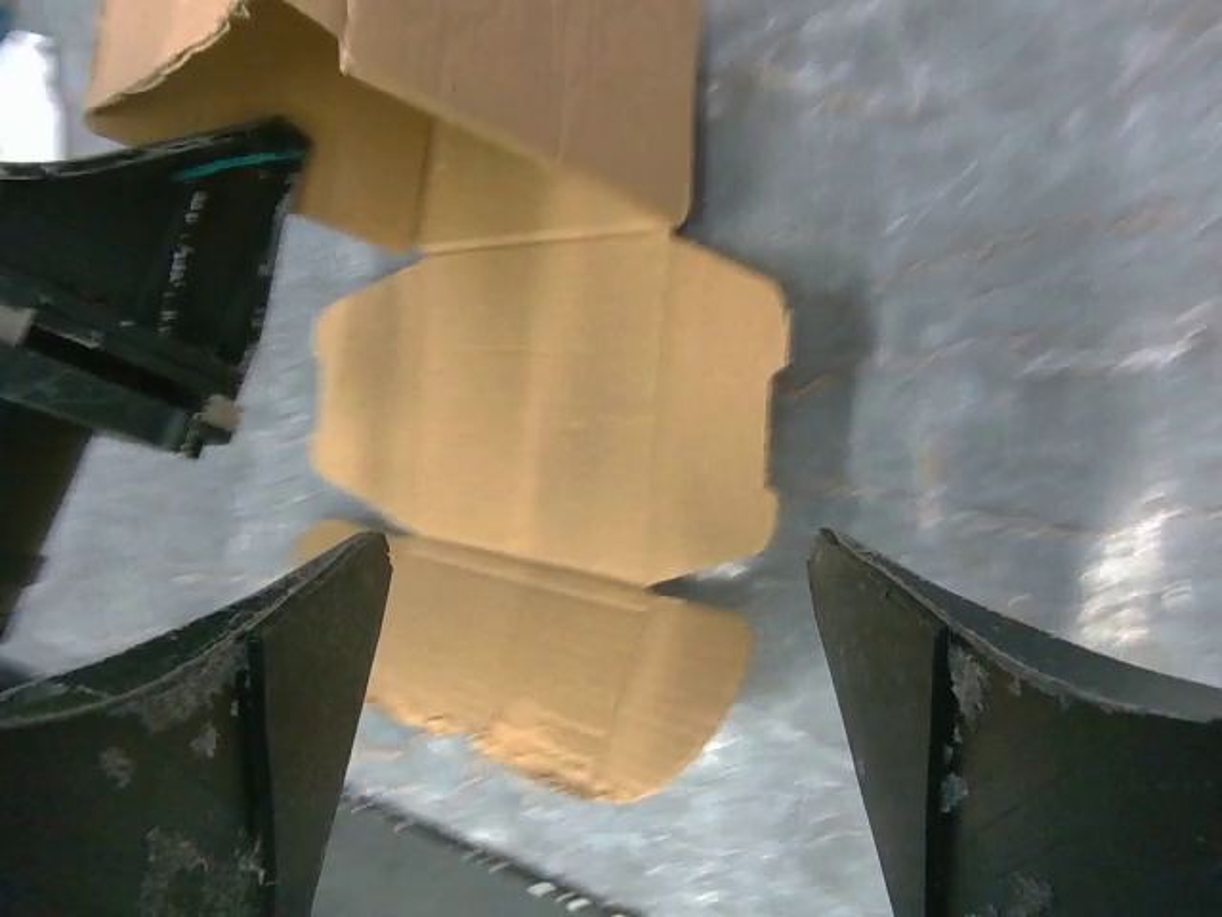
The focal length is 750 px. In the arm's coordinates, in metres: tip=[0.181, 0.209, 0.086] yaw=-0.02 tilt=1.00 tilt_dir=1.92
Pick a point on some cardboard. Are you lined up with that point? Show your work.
Cardboard: pixel (545, 396)
Going straight down, the gripper lands at: (719, 527)
Offset right in the picture ≈ -0.057 m
Offset up in the picture ≈ 0.041 m
Picture right, in the arm's axes = (cos(yaw), sin(yaw)) = (cos(-0.02), sin(-0.02)) = (1.000, -0.020)
Picture up, in the arm's axes = (-sin(yaw), cos(yaw)) = (0.020, 1.000)
Move = offset right × picture right + offset up × picture up = -0.057 × (1.000, -0.020) + 0.041 × (0.020, 1.000) = (-0.056, 0.042) m
Target = tip + move = (0.181, 0.209) + (-0.056, 0.042) = (0.125, 0.251) m
Distance to move = √((-0.056)² + 0.042²) = 0.070 m
Lined up (within 0.02 m)? 0.070 ≥ 0.02, so no
